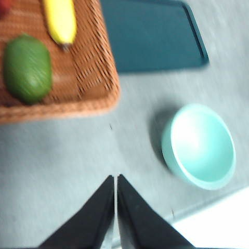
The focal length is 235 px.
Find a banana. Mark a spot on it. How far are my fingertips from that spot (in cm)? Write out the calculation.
Where the fingertips would meet: pixel (118, 181), depth ~ 12.3 cm
Banana: pixel (61, 21), depth ~ 31.5 cm
Ahead = object depth - fingertip depth = 31.5 - 12.3 = 19.2 cm
Right of the fingertips ~ -7.4 cm
Down from the fingertips ~ -16.7 cm
Distance = sqrt(ahead**2 + right**2 + down**2) = sqrt(19.2**2 + (-7.4)**2 + (-16.7)**2) = 26.5 cm
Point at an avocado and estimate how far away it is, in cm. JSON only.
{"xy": [27, 68], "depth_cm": 26.1}
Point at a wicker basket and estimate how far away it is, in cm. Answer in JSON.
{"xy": [49, 107], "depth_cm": 26.3}
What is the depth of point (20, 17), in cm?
33.1
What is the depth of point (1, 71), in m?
0.30
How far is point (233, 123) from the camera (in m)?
0.47
